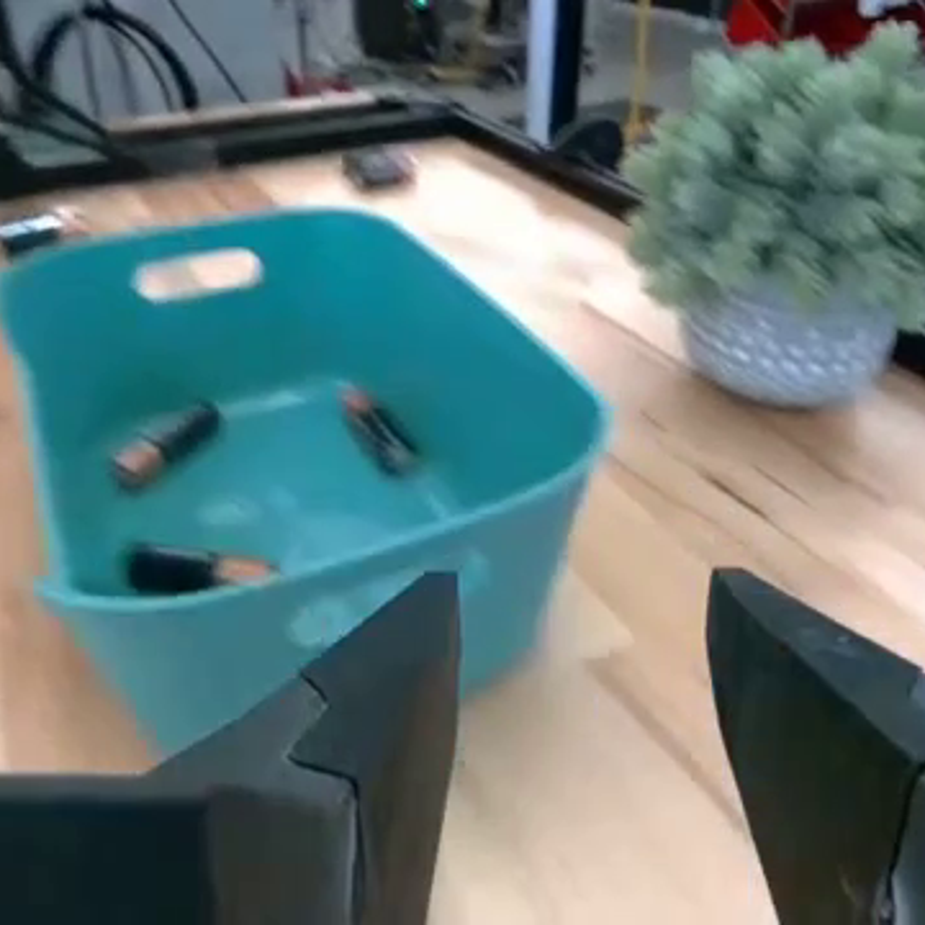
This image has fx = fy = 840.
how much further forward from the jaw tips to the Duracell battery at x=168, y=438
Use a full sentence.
The Duracell battery at x=168, y=438 lies ahead of the gripper tips, along the gripper axis, by 20.6 cm.
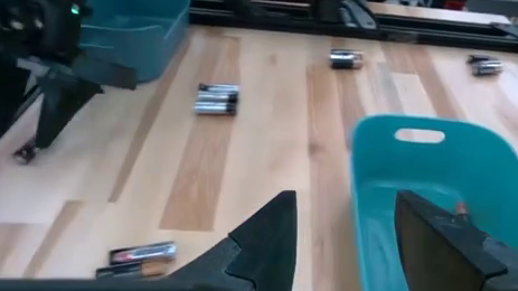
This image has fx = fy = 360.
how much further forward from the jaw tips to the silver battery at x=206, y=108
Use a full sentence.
The silver battery at x=206, y=108 lies ahead of the gripper tips, along the gripper axis, by 32.4 cm.
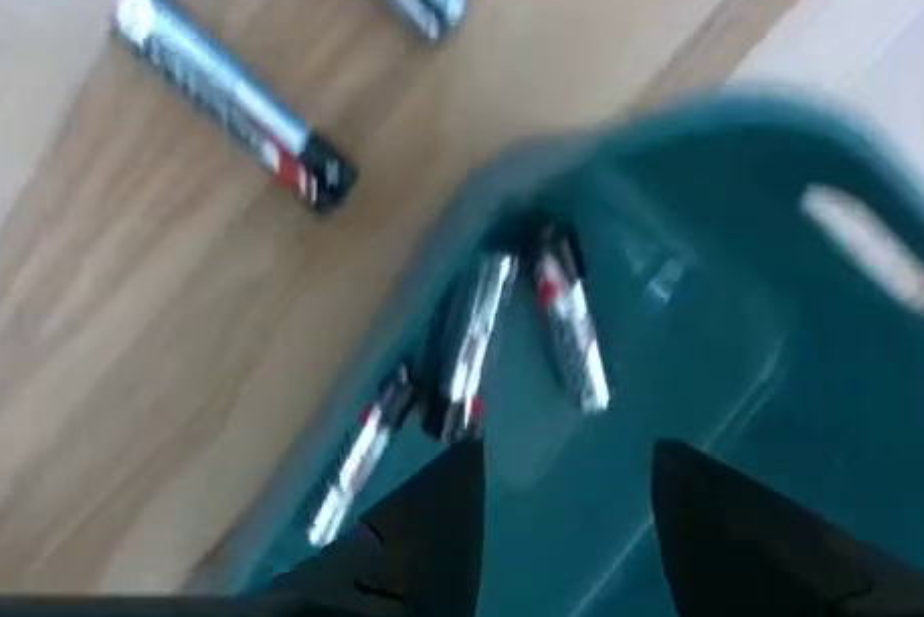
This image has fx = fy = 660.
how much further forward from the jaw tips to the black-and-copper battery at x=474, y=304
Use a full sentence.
The black-and-copper battery at x=474, y=304 lies ahead of the gripper tips, along the gripper axis, by 6.6 cm.
